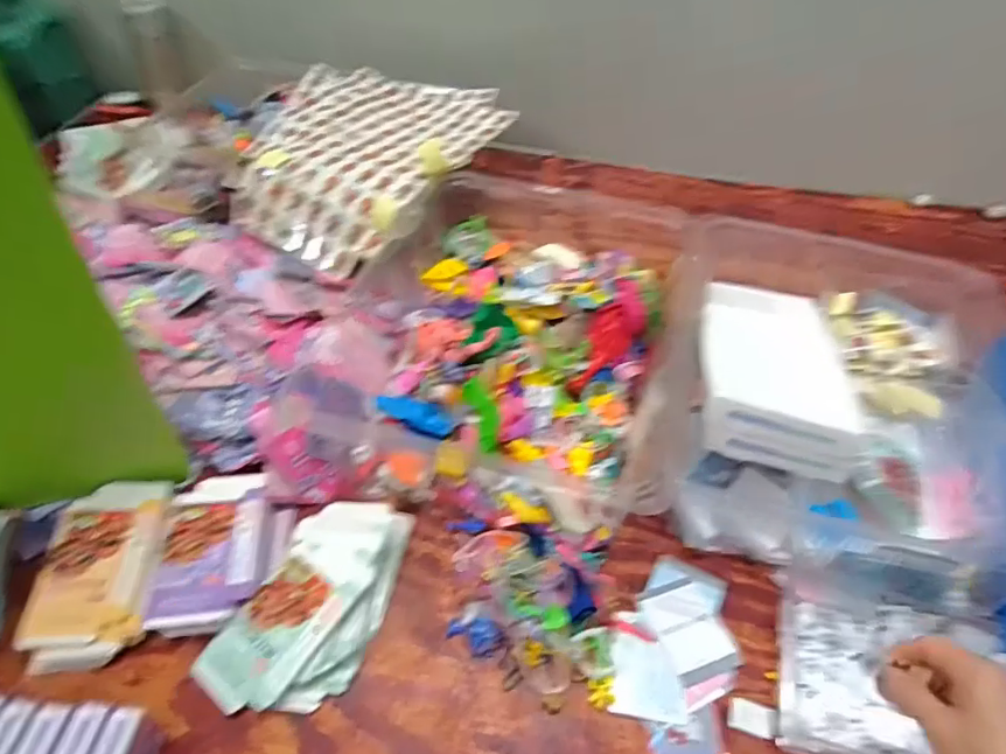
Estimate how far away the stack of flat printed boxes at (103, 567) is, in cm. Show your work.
Edge pixels: (113, 483), (70, 670)
Physical size ≈ 17.3 cm
Size in pixels = √((113 - 70)² + (670 - 483)²) = 192 px
Focal length ≈ 660 px
Depth = focal length × physical size / size in pixels = 660 × 17.3 / 192 = 59.5 cm
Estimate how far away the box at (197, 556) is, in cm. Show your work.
Edge pixels: (219, 477), (188, 635)
Physical size ≈ 14.9 cm
Size in pixels = √((219 - 188)² + (635 - 477)²) = 161 px
Depth = focal length × physical size / size in pixels = 660 × 14.9 / 161 = 61.1 cm
